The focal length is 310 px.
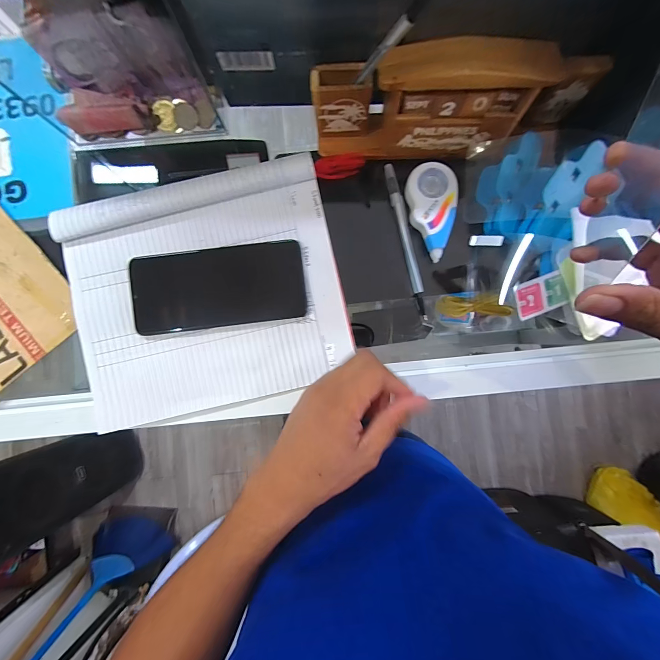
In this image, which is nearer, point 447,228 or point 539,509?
point 447,228

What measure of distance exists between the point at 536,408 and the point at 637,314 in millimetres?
1435

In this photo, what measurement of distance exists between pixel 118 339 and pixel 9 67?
0.978 ft

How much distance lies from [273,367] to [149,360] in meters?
0.118

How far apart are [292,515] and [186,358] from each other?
6.63 inches

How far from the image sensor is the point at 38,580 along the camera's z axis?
1116 millimetres

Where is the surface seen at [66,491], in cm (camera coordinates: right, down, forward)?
(-82.5, 50.7, 97.7)

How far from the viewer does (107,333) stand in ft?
0.963

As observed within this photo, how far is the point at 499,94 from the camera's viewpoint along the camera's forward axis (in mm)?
253

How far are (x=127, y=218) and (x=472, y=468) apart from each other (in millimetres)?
1478

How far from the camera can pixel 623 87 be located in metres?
0.240

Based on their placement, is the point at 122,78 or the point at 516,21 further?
the point at 122,78

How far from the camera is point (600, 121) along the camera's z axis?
10.22 inches

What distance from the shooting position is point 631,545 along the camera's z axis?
0.972 m

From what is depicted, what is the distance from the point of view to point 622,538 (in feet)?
3.253

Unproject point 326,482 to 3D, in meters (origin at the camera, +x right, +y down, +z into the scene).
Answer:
(-0.003, 0.112, 0.228)

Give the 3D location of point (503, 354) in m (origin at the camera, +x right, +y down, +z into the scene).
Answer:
(0.181, 0.026, 0.324)

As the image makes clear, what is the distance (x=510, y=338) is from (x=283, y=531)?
521 mm

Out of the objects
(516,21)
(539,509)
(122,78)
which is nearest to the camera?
(516,21)

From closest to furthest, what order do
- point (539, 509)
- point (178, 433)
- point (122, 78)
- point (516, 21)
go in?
point (516, 21) → point (122, 78) → point (539, 509) → point (178, 433)

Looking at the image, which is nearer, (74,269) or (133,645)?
(133,645)

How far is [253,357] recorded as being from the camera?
0.983ft

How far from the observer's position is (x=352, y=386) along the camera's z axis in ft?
0.750
